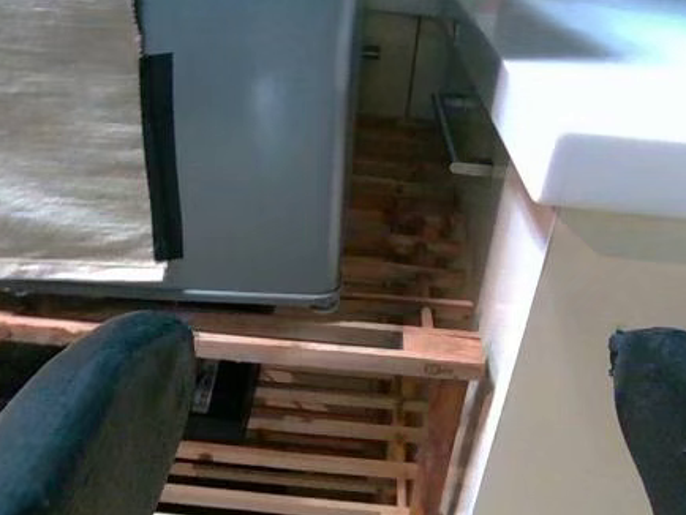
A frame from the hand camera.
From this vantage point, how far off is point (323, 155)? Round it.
37 centimetres
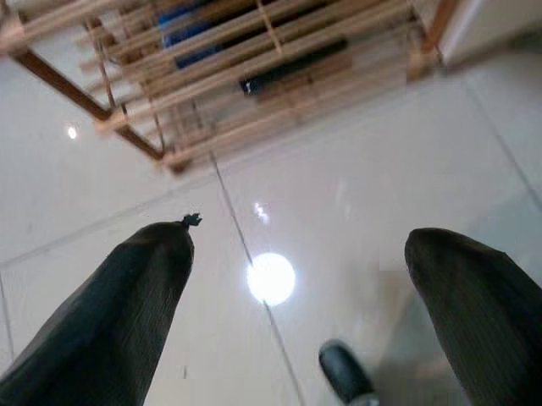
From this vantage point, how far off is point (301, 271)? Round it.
71 centimetres
